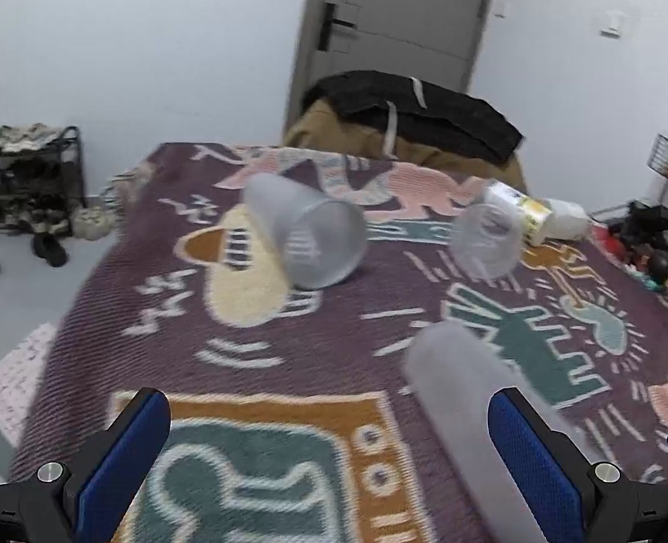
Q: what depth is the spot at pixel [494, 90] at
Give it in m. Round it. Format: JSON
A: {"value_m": 1.50}
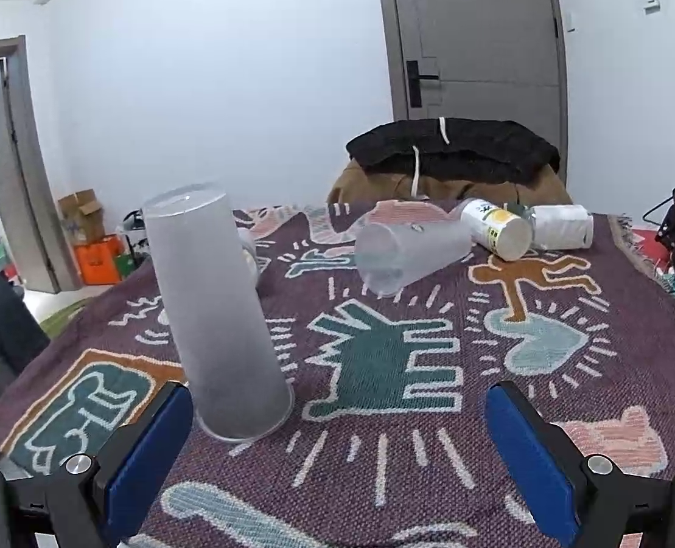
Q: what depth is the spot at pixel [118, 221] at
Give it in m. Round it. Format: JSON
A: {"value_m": 2.29}
